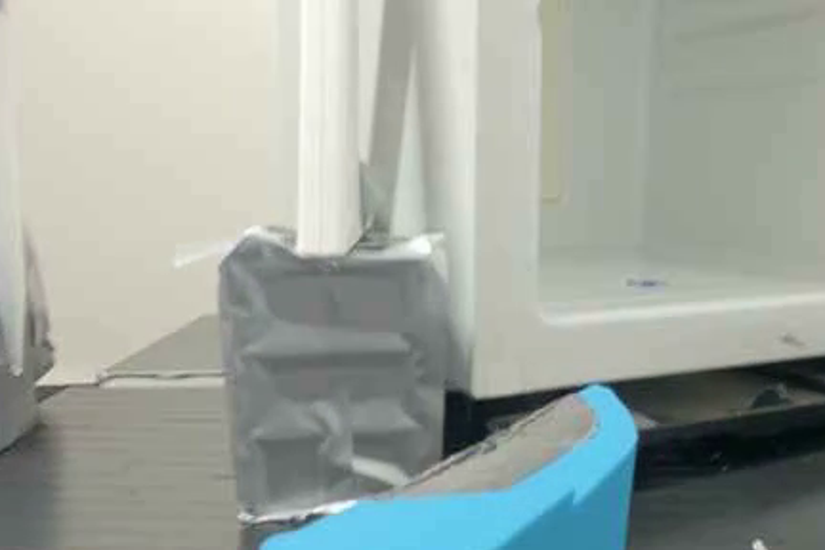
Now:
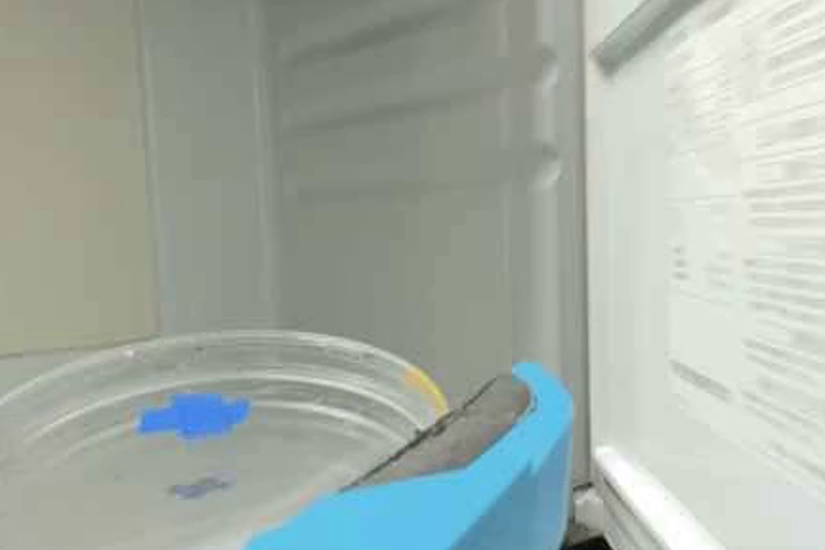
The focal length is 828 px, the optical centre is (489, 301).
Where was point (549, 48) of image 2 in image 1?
out of view
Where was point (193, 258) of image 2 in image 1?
[587, 143]
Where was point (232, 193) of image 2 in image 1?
[618, 92]
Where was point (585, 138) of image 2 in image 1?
out of view
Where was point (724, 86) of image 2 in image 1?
out of view
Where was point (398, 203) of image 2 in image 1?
[775, 95]
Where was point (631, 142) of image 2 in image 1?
out of view
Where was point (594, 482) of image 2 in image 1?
out of view
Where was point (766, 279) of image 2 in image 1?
out of view
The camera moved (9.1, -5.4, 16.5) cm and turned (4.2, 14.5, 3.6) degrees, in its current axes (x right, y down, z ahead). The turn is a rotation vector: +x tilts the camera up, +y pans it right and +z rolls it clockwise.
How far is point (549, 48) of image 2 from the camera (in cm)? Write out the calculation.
Same point in image 1: out of view, so can't triangulate
Depth by eye ≈ 38.6 cm
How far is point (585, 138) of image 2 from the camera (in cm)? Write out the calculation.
Same point in image 1: out of view, so can't triangulate
Depth by eye ≈ 38.5 cm
